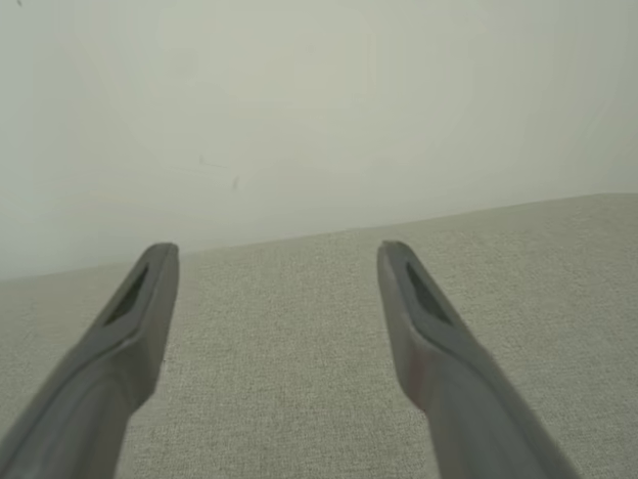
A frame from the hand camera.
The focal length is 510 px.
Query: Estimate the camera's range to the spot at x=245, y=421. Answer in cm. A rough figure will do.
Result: 28 centimeters, roughly.
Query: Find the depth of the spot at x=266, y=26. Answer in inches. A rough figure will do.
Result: Around 20 inches.
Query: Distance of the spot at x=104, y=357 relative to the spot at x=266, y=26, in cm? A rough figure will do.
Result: Roughly 50 centimeters.
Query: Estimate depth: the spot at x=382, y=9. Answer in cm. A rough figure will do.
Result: Depth: 52 centimeters.
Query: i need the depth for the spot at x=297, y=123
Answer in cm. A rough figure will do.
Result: Maybe 57 centimeters.
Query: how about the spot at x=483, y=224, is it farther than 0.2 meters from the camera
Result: Yes.
